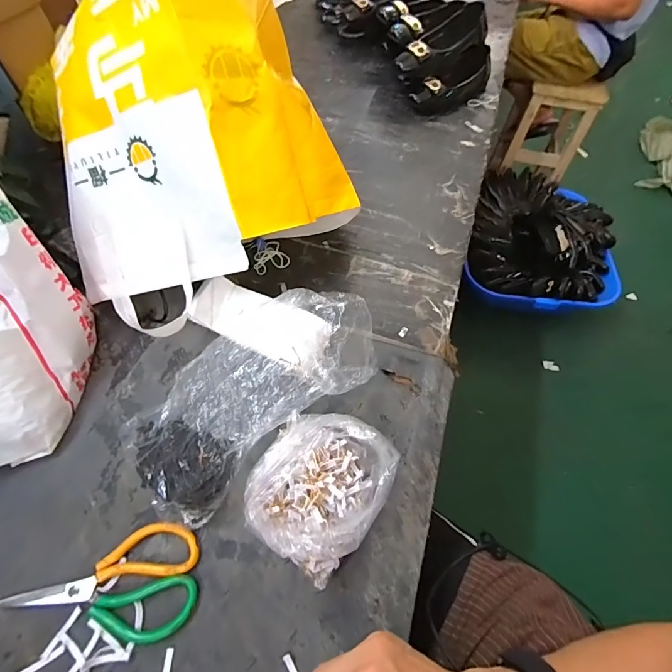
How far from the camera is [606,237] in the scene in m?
1.315

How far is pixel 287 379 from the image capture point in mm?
419

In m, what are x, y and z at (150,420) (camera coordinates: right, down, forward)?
(-0.230, 0.105, 0.481)

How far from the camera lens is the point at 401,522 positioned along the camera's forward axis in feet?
1.446

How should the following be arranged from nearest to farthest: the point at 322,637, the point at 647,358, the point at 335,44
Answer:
the point at 322,637, the point at 335,44, the point at 647,358

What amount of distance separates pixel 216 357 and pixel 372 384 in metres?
0.203

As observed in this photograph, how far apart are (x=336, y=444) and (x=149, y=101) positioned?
43.6cm

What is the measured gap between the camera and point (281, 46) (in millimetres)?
530

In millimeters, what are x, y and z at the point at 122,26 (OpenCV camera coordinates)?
(-230, -334, 419)

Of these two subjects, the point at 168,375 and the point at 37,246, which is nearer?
the point at 37,246

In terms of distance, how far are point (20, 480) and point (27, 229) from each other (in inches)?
11.58

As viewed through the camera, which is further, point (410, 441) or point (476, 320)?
point (476, 320)

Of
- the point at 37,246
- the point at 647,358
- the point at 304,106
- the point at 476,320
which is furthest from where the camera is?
the point at 647,358

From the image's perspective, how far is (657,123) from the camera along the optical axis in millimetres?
1923

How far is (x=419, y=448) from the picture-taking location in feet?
1.572

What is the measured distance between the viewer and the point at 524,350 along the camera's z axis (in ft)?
4.321

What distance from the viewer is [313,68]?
3.156ft

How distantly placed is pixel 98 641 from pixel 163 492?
153 mm

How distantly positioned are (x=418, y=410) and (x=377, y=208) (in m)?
0.371

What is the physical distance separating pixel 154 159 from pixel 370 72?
71.5 cm

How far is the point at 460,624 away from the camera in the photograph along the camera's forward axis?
461 mm

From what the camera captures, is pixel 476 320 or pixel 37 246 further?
pixel 476 320

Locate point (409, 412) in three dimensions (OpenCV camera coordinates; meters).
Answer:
(0.095, 0.100, 0.505)
